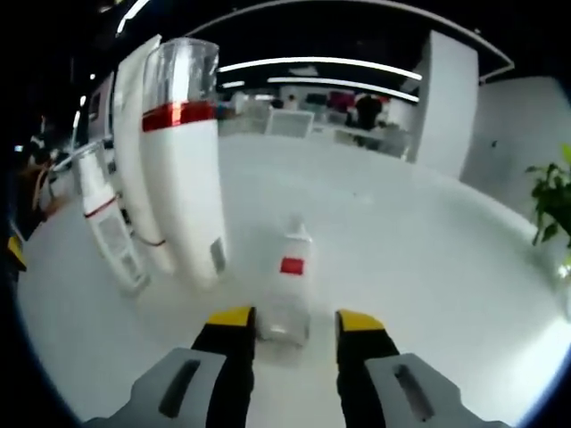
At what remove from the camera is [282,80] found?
10.952 feet

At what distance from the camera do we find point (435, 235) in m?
0.22

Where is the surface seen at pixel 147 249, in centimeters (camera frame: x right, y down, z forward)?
(-12.8, 2.2, 12.4)

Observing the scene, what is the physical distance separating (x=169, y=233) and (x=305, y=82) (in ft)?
14.20

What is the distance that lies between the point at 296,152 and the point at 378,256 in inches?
18.23

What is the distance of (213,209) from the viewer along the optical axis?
10.8cm

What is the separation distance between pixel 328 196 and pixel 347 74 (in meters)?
4.02

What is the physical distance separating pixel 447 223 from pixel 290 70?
4461 millimetres

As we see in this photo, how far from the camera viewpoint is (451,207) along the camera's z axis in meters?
0.33

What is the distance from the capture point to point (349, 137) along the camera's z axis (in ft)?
6.97

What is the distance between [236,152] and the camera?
51.4cm

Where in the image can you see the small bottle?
(287, 290)

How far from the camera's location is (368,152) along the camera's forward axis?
0.71 m

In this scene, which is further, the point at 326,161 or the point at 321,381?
the point at 326,161

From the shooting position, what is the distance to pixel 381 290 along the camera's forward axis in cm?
14.3

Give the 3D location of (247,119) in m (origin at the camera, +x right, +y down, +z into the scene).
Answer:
(-0.698, -1.480, 2.329)

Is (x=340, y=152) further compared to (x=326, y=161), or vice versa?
(x=340, y=152)

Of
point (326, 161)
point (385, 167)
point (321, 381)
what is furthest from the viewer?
point (385, 167)
